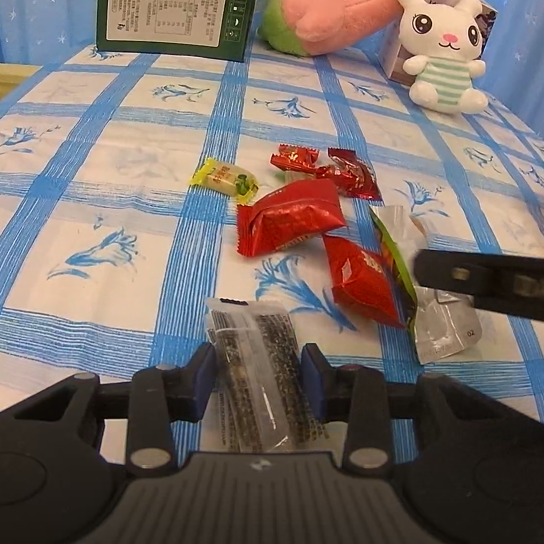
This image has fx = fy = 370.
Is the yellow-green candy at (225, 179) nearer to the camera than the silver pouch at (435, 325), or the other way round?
Pretty sure it's the silver pouch.
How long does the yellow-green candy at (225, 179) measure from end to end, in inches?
1.9 in, roughly.
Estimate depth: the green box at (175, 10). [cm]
38.7 cm or so.
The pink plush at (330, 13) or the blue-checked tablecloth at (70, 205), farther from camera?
Farther: the pink plush
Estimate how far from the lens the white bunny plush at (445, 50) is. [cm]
Somewhere near 39.9 cm.
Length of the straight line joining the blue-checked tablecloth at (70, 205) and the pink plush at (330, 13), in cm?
43.1 cm
